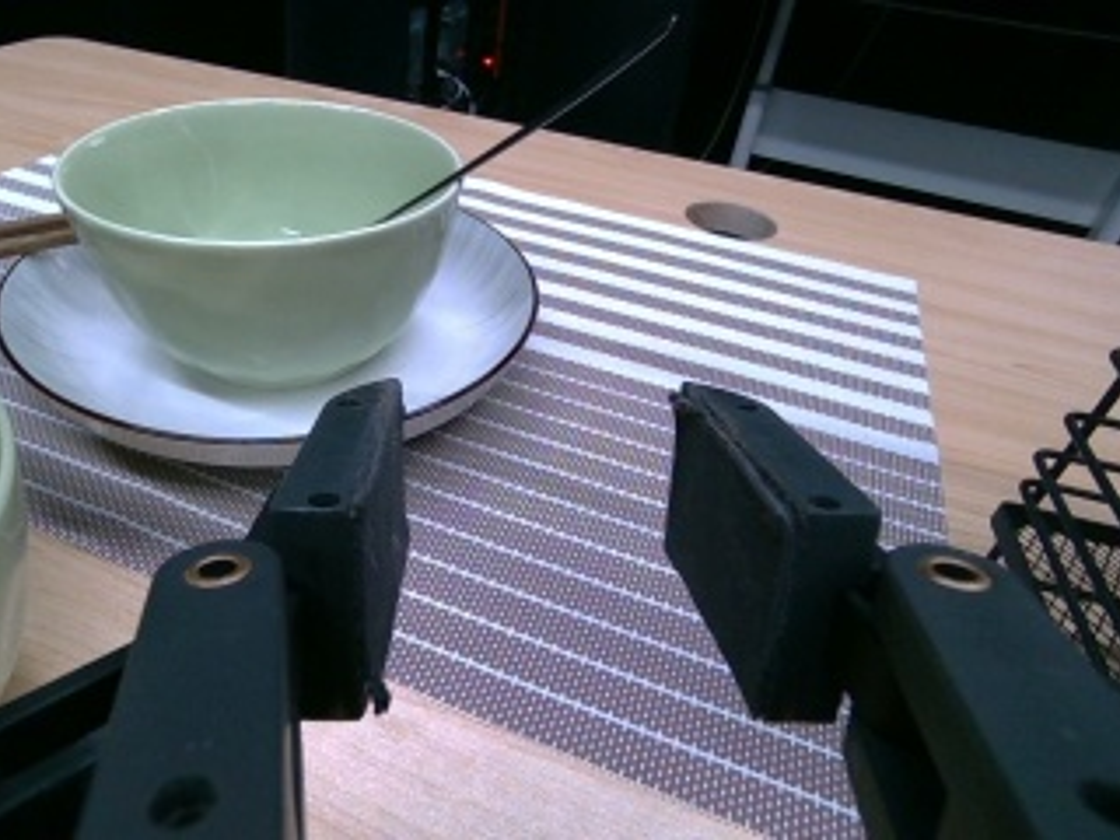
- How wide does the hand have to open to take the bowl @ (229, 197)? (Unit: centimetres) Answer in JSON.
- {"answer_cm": 9.9}
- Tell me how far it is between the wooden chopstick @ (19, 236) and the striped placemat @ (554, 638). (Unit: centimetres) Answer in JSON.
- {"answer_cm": 22.6}
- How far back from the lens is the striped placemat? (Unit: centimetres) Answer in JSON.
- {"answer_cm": 19.4}
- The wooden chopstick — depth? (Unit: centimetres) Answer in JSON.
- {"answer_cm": 26.3}
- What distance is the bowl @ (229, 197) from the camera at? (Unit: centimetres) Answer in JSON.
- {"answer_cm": 28.4}
